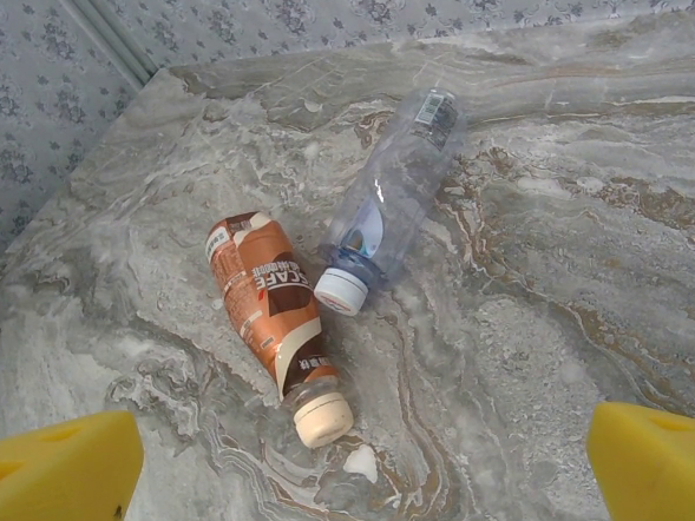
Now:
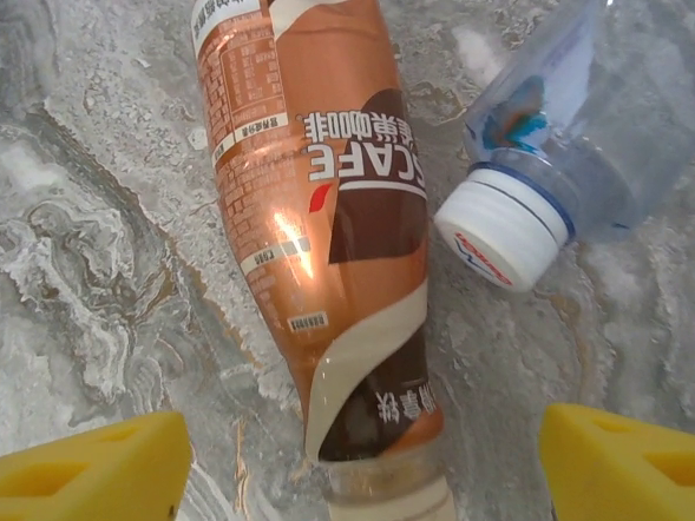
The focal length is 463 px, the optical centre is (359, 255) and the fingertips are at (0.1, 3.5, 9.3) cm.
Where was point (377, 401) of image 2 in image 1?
[299, 363]
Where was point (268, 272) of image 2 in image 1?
[249, 329]
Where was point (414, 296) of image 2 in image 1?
[311, 322]
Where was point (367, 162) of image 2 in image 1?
[277, 278]
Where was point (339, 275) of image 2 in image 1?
[274, 320]
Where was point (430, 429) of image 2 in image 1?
[325, 371]
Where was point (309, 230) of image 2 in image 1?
[260, 307]
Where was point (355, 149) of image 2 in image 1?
[272, 275]
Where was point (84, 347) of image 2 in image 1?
[175, 418]
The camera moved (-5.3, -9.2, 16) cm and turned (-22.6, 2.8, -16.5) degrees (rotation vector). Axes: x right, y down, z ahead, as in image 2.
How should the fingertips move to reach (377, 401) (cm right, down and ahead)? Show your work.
Same point in image 1: (299, 363)
Lens distortion: small
With the camera's turn undone = (299, 363) rotated by (22.6, -2.8, 16.5) degrees = (274, 155)
Parallax in y = 155 - 401 = -246 px
Pixels from centre = 155 - 255 = -100 px
Depth = (focal length * move down - pixels from centre * move ahead) / parallax = (463 * (-9.2) - (-100) * 16) / (-246) = (-4259.6 - (-1600)) / (-246) = -2659.6 / (-246) = 10.8 cm
Right of the camera = (x - centre x) * depth / focal length = (377 - 359) * 10.8 / 463 = 0.4 cm
Down from the camera = (y - centre y) * depth / focal length = (401 - 255) * 10.8 / 463 = 3.4 cm
From the fingertips = (right, down, depth) - fingertips = (0.4, 3.4, 10.8) - (0.1, 3.5, 9.3) = (0.3, -0.1, 1.5) cm
Would closing now pinch that exact spot? maybe
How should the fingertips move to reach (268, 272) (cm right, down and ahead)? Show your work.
Same point in image 1: (249, 329)
Lens distortion: small
With the camera's turn undone = (249, 329) rotated by (22.6, -2.8, 16.5) degrees = (231, 106)
Parallax in y = 106 - 272 = -166 px
Pixels from centre = 106 - 255 = -149 px
Depth = (focal length * move down - pixels from centre * move ahead) / parallax = (463 * (-9.2) - (-149) * 16) / (-166) = (-4259.6 - (-2384)) / (-166) = -1875.6 / (-166) = 11.3 cm
Right of the camera = (x - centre x) * depth / focal length = (268 - 359) * 11.3 / 463 = -2.2 cm
Down from the camera = (y - centre y) * depth / focal length = (272 - 255) * 11.3 / 463 = 0.4 cm
From the fingertips = (right, down, depth) - fingertips = (-2.2, 0.4, 11.3) - (0.1, 3.5, 9.3) = (-2.3, -3.1, 2.0) cm
Would closing now pinch that exact spot? no
